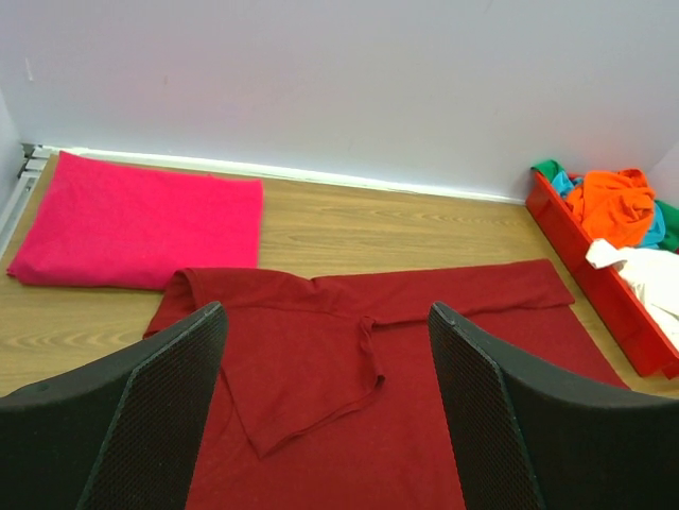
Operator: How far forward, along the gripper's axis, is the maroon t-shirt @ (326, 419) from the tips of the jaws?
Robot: 8 cm.
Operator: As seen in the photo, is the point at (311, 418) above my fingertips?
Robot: No.
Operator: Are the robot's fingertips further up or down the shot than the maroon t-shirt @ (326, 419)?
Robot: Up.
